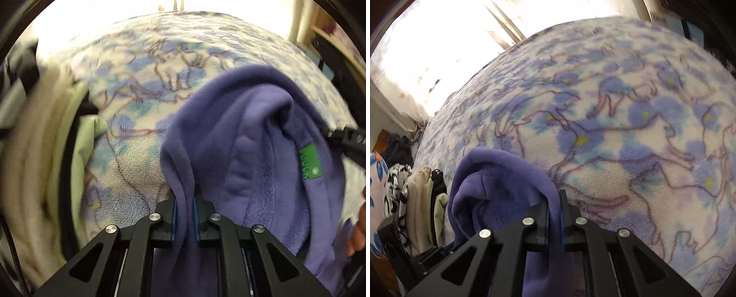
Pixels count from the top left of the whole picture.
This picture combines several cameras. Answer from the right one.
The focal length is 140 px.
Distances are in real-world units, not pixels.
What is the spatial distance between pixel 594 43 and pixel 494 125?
0.300 metres

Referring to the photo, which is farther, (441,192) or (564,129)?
(441,192)

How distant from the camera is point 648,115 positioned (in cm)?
13.3

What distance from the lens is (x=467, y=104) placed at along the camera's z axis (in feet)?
1.208

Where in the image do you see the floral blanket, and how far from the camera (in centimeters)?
(633, 137), 13.2 centimeters

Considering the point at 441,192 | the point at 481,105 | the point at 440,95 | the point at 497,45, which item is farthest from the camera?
the point at 440,95

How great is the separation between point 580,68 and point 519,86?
13.2 cm

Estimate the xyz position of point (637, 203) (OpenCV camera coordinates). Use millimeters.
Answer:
(76, 42, 105)

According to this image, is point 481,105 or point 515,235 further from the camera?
point 481,105

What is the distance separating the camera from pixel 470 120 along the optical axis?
292 mm

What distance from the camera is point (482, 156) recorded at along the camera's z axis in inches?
5.17

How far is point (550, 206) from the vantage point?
95 millimetres

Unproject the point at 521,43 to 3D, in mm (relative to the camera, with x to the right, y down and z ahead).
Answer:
(-163, -570, 515)

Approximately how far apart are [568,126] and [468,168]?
0.129m

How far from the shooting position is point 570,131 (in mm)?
167

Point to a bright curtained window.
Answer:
[439, 45]

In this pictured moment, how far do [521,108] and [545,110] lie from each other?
5.2cm

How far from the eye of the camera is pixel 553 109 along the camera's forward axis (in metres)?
0.194

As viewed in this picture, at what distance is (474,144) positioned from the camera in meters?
0.248
